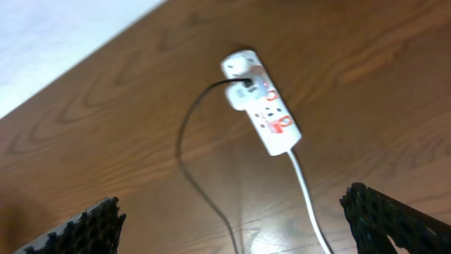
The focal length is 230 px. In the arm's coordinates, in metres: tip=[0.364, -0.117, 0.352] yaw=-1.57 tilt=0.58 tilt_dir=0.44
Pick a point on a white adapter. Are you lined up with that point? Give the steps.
White adapter: pixel (254, 98)
Spot straight below the gripper: (274, 160)
Gap right in the image ≈ -0.028 m
Gap up in the image ≈ 0.109 m
Image right, in the arm's axes = (cos(yaw), sin(yaw)) = (cos(-1.57), sin(-1.57)) = (0.001, -1.000)
Image up, in the arm's axes = (-sin(yaw), cos(yaw)) = (1.000, 0.001)
Move = gap right · image right + gap up · image up = -0.028 · (0.001, -1.000) + 0.109 · (1.000, 0.001) = (0.109, 0.028) m
Target = tip + move = (0.364, -0.117) + (0.109, 0.028) = (0.473, -0.089) m
Distance to move = √(0.109² + 0.028²) = 0.113 m
Lined up (within 0.02 m)? 0.113 ≥ 0.02, so no
